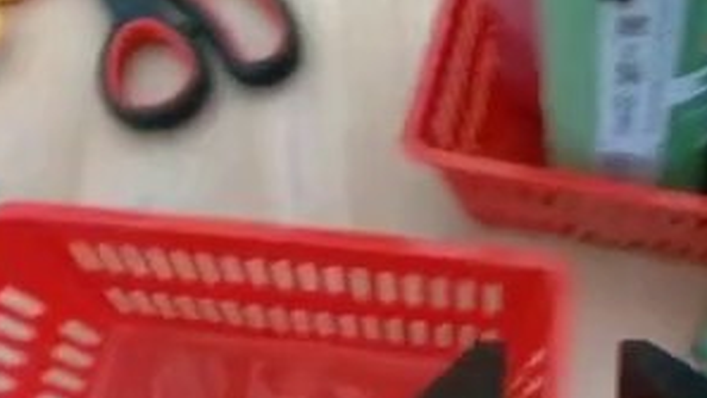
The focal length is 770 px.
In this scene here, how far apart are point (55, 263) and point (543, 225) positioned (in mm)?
140

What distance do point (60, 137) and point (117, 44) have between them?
0.129ft

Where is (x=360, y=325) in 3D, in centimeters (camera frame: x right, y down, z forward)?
(0.3, 3.7, 22.4)

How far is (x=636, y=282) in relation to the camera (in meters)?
0.230

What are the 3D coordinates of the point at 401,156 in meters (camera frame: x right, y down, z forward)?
(0.017, -0.015, 0.268)

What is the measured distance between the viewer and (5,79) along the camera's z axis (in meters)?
0.314

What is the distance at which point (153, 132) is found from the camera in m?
0.291

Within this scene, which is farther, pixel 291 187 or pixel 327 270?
pixel 291 187

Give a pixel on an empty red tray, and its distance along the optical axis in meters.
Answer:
(267,246), 0.198 meters

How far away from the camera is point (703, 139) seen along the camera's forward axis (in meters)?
0.193

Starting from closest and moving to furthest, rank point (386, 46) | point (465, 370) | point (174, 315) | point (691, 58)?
point (465, 370)
point (691, 58)
point (174, 315)
point (386, 46)

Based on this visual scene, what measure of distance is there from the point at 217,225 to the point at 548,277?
0.272 feet

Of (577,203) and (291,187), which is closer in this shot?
(577,203)

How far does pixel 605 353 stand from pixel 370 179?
9.8cm

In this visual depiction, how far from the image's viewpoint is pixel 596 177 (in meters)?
0.194

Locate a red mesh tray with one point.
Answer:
(674, 213)

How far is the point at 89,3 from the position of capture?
326 millimetres

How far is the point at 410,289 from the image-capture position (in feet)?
0.661

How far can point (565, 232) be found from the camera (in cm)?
23.5
